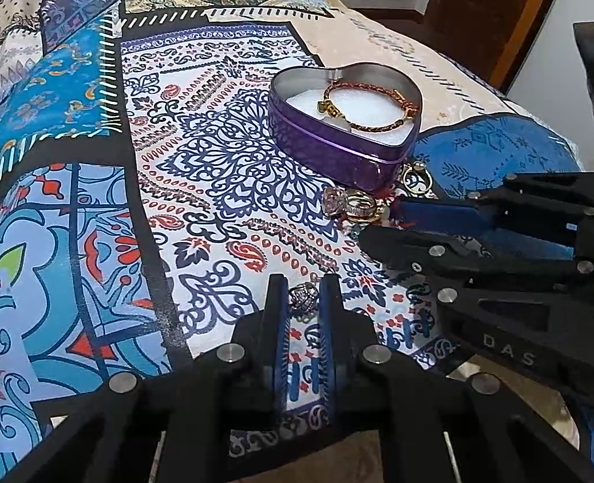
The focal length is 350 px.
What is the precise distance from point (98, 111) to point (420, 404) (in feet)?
0.81

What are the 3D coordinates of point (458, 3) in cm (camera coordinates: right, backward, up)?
(95.6, -156.0, 137.5)

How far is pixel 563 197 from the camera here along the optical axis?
135mm

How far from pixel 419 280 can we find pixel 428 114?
6.05 inches

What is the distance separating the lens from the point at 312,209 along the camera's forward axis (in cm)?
18.8

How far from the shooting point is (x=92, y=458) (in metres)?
0.05

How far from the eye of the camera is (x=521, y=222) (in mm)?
146

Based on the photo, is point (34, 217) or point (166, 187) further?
point (166, 187)

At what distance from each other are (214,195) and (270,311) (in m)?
0.09

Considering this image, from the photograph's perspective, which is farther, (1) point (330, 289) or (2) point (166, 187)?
(2) point (166, 187)

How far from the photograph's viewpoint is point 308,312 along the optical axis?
137 millimetres

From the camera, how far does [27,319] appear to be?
99 mm

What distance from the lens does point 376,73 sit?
23.2cm

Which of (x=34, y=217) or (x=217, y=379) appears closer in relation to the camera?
(x=217, y=379)

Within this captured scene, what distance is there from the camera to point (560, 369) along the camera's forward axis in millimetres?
77

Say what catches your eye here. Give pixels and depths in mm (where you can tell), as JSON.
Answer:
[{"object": "cloth", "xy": [214, 149], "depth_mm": 204}, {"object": "small ornate silver ring", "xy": [304, 295]}, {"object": "purple heart-shaped tin", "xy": [334, 149], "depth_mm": 188}]

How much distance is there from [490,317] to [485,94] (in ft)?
0.95

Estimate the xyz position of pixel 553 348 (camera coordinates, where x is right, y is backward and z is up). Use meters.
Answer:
(0.071, -0.076, -0.033)
